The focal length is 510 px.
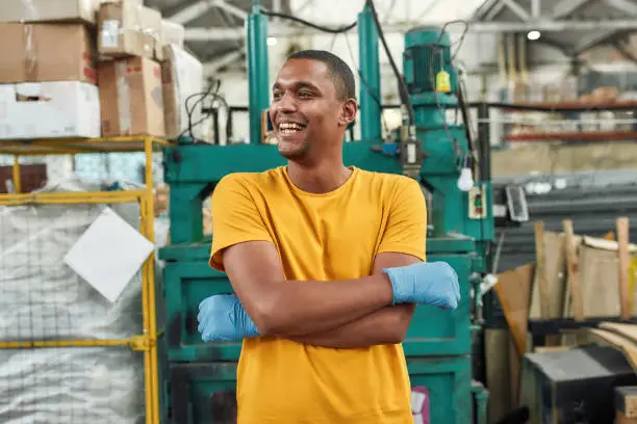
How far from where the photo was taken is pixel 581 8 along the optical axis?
9.37 meters

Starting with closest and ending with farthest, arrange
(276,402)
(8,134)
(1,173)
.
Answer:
(276,402)
(8,134)
(1,173)

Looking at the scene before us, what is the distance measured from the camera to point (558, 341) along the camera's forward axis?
3.55m

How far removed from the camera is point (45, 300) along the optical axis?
7.75 feet

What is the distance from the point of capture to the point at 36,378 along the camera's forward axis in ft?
7.77

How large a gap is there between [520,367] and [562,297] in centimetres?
66

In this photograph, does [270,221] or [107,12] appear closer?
[270,221]

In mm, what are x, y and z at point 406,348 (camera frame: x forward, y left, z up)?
(2203, -382, -594)

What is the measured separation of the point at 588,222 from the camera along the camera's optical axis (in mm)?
5809

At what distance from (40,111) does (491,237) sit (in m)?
2.23

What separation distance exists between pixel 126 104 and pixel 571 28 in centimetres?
859

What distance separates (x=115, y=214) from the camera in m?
2.33

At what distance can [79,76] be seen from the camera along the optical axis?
7.32 ft

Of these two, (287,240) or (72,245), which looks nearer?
(287,240)

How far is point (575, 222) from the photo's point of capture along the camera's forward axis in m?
5.83

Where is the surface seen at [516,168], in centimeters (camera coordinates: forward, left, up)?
(691, -270, 59)

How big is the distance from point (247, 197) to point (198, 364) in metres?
1.20

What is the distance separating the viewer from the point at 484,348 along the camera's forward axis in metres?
3.59

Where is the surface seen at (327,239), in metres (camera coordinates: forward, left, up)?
(1.36, -0.02, -0.07)

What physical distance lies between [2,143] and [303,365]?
192 cm

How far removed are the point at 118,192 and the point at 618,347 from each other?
8.63 feet

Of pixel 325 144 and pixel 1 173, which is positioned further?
pixel 1 173

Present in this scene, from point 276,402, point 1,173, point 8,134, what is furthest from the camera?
point 1,173
